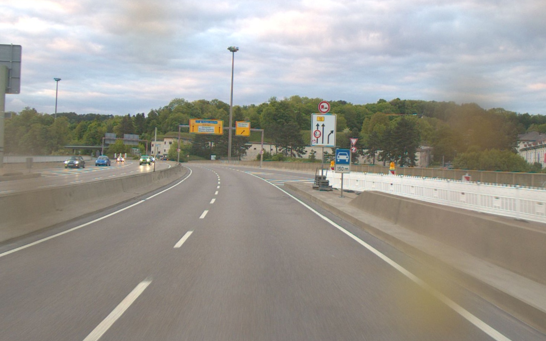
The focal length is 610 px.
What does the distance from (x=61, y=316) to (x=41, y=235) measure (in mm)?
7581

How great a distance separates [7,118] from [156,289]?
35456mm

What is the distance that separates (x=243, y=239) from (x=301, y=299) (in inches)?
214

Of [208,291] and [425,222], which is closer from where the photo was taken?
[208,291]

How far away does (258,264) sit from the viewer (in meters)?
9.44

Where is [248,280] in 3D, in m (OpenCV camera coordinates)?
(-0.33, 1.41, 8.15)

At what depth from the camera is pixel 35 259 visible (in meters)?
9.91

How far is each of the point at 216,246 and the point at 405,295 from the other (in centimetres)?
513

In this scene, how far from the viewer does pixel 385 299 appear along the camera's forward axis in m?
7.06

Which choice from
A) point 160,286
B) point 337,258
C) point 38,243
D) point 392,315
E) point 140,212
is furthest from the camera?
point 140,212

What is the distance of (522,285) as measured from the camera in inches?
274

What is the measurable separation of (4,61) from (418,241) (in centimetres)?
3560

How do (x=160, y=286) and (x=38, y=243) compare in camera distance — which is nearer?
(x=160, y=286)

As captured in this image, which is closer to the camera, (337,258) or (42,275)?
(42,275)

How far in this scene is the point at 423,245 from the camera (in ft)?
33.9

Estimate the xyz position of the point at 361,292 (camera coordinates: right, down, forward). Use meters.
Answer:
(1.10, 1.43, 7.48)

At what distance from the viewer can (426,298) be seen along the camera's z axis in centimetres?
712

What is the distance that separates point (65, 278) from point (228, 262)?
254cm

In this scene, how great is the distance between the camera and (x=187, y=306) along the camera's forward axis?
6.67m

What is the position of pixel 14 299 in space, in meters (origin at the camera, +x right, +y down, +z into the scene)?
(-2.94, 1.40, 6.93)

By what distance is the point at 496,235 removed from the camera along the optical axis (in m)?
8.81

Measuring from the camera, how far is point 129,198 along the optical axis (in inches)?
955

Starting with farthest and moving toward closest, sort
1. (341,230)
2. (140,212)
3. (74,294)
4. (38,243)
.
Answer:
1. (140,212)
2. (341,230)
3. (38,243)
4. (74,294)
